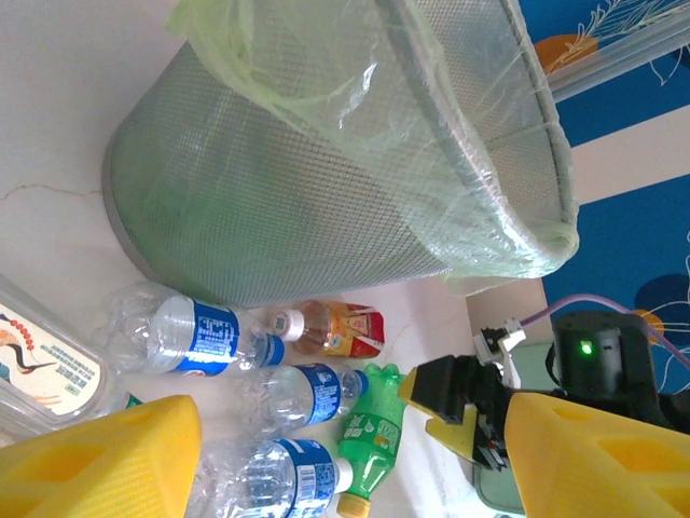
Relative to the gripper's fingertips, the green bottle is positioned two centimetres to the right, twenty-eight centimetres down and twenty-three centimetres forward.
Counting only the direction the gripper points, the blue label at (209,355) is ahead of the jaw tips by eighteen centimetres.
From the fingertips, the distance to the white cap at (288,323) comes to thirty-one centimetres.
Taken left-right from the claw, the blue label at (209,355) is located ten centimetres to the left.
